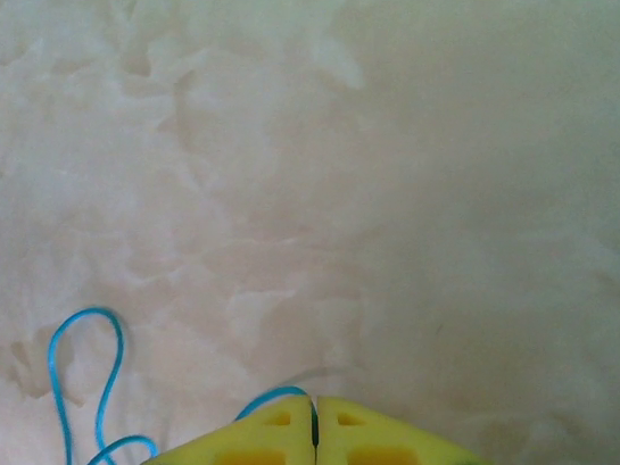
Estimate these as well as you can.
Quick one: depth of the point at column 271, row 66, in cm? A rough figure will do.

11 cm

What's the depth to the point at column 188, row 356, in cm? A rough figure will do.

12 cm

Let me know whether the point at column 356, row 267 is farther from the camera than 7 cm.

Yes

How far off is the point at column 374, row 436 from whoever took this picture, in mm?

71 mm

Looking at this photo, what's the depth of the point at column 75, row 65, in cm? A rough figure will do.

15 cm

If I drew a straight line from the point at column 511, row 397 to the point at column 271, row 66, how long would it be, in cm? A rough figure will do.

9 cm

